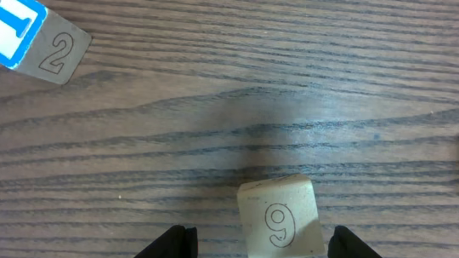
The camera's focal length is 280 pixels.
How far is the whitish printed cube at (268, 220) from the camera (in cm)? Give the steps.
True size ≈ 3.0 cm
Opposite edges: (242, 226), (317, 212)
Size in pixels = sqrt((317 - 242)^2 + (226 - 212)^2) = 76 px
Distance = focal length * true size / size in pixels = 280 * 3.0 / 76 = 11.1 cm
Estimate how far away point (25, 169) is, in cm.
14.8
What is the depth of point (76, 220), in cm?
14.5
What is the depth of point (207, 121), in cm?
14.1
